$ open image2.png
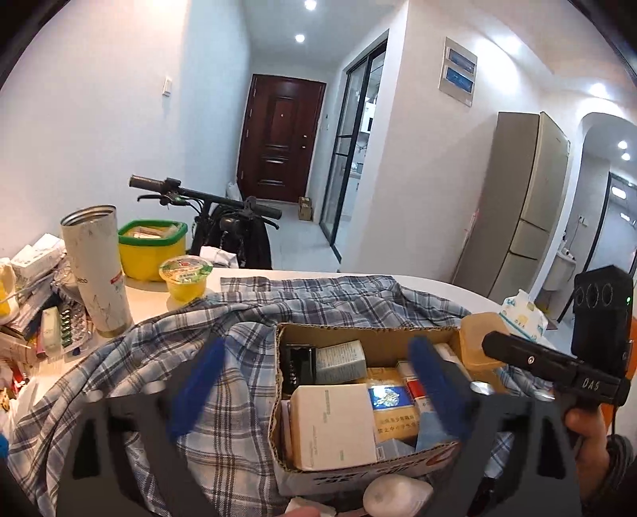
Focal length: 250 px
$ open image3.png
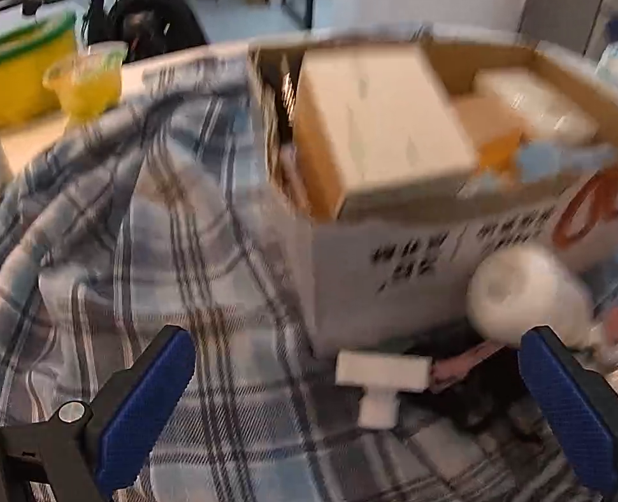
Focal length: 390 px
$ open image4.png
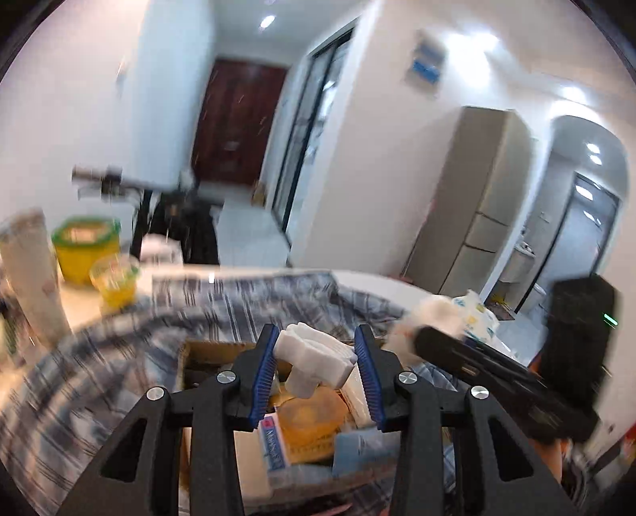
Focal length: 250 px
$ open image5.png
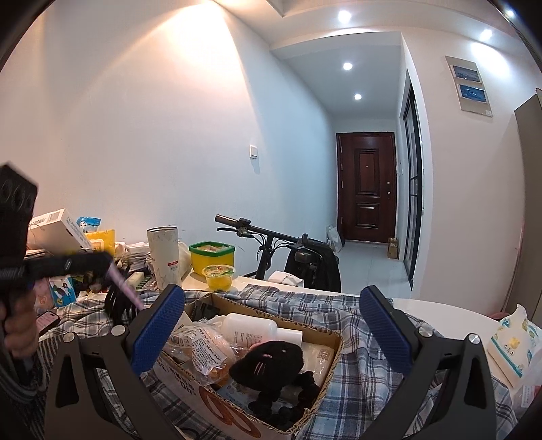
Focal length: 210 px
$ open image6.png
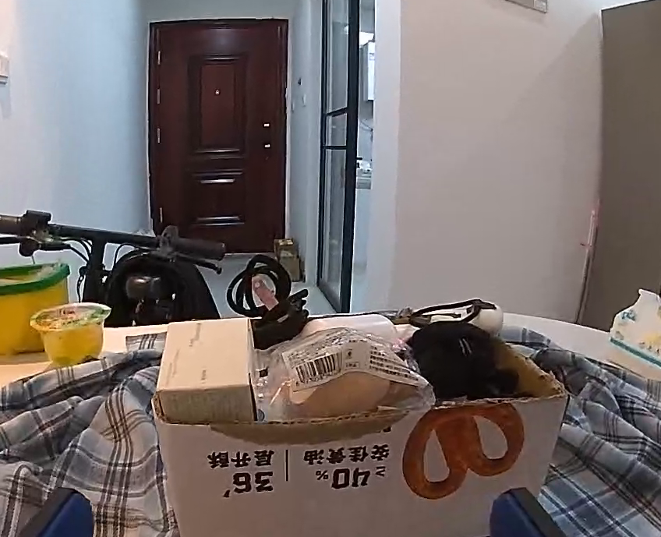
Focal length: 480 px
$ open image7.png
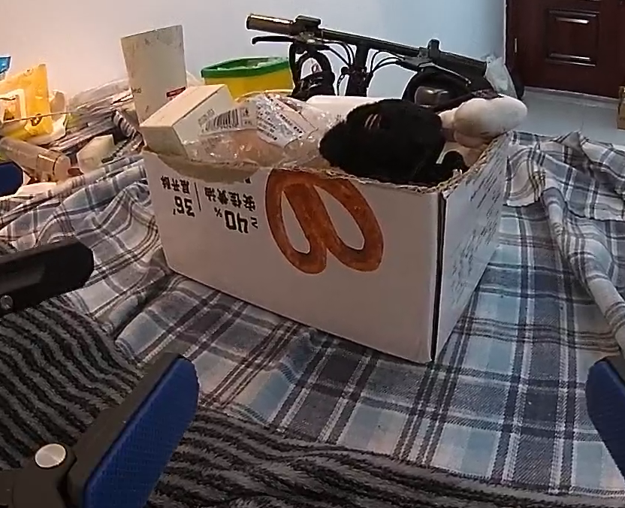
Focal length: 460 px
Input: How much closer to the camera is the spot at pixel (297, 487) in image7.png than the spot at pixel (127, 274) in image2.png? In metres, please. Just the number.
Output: 0.20
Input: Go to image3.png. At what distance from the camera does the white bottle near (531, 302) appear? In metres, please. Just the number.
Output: 0.12
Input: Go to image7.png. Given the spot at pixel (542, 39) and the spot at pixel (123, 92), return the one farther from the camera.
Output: spot at pixel (542, 39)
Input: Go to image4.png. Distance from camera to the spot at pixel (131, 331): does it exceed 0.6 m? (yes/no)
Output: no
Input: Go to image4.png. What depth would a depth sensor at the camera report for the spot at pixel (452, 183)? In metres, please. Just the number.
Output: 1.60
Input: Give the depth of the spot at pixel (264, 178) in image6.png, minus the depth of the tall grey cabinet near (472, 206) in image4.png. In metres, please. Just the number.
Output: 2.73
